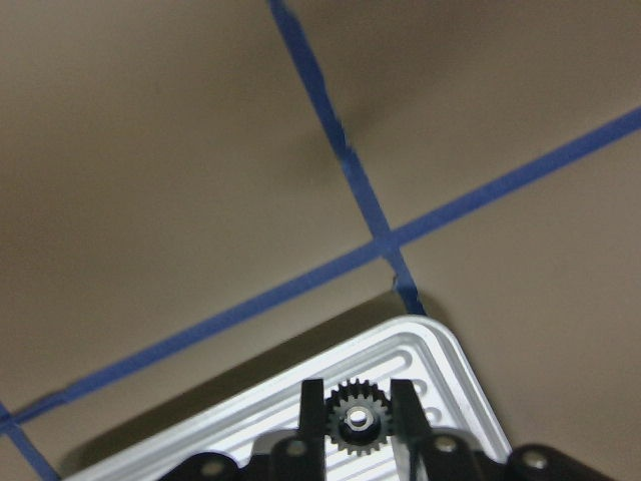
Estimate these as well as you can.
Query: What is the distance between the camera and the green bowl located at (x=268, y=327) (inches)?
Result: I can't spot any green bowl.
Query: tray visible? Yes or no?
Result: yes
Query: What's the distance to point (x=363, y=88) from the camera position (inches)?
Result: 8.9 in
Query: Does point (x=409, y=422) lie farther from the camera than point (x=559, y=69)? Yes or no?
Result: no
